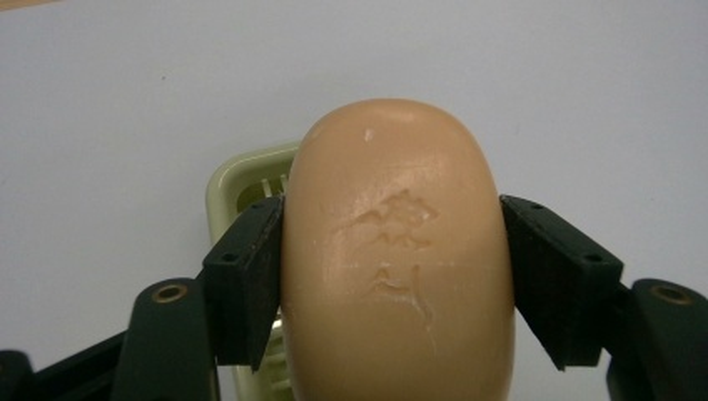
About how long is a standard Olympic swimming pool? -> A standard Olympic swimming pool is 50 metres long.
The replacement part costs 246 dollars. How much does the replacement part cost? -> 246 dollars
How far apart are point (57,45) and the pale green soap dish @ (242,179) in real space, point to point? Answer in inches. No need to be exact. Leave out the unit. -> 7
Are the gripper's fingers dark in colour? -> Yes, the gripper's fingers are dark.
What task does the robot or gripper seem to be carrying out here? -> It seems to be picking up a bar of soap from a soap dish or placing it there.
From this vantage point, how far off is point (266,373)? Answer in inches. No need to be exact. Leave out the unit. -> 6
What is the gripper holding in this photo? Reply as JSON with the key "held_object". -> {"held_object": "bar of soap"}
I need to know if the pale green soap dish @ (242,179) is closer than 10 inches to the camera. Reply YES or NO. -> YES
